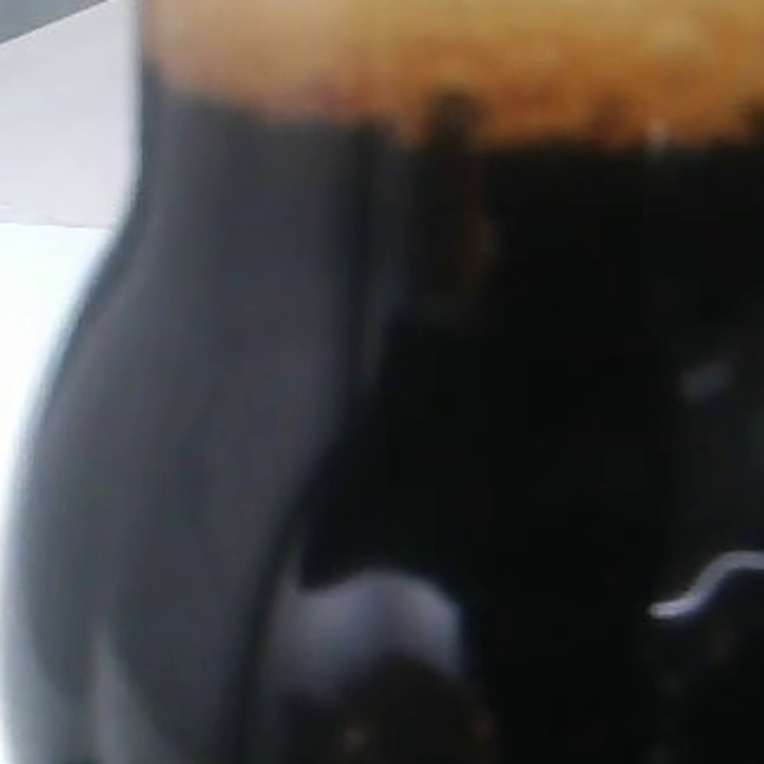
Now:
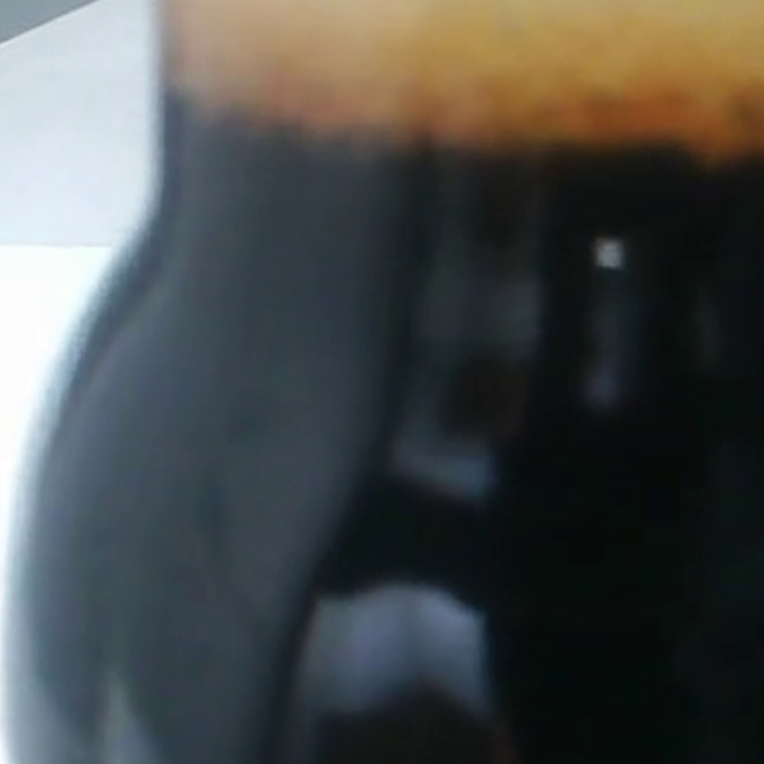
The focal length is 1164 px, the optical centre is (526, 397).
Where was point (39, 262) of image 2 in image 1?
[67, 252]
